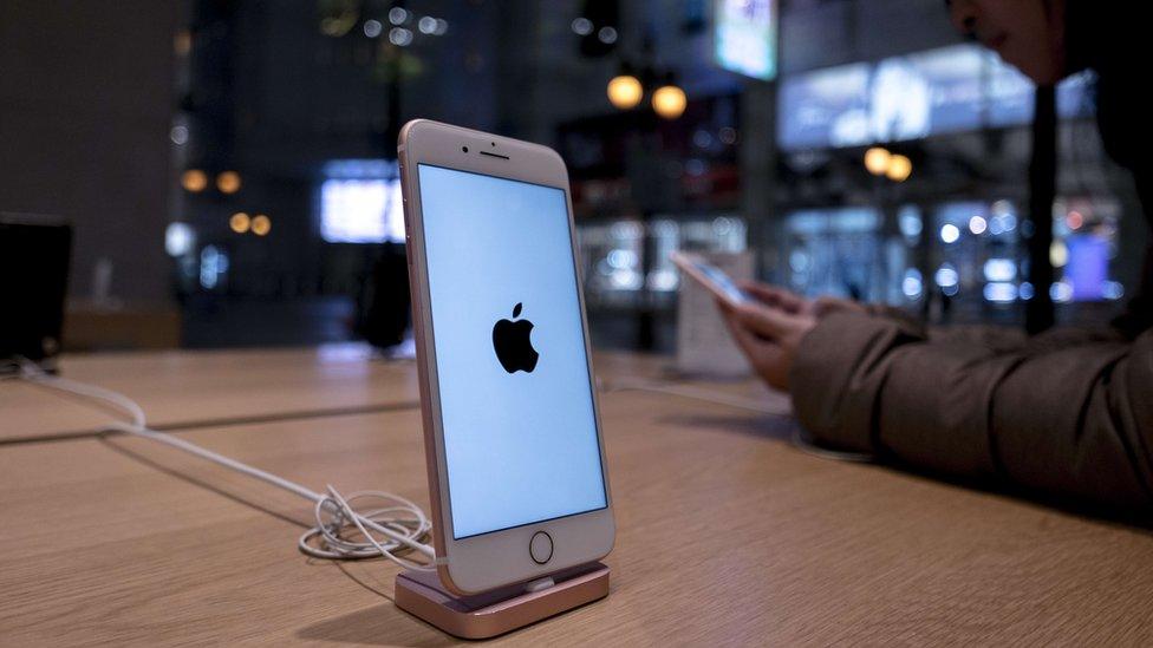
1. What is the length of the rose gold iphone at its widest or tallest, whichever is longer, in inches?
6.1 in
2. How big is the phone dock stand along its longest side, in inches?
2.6 in
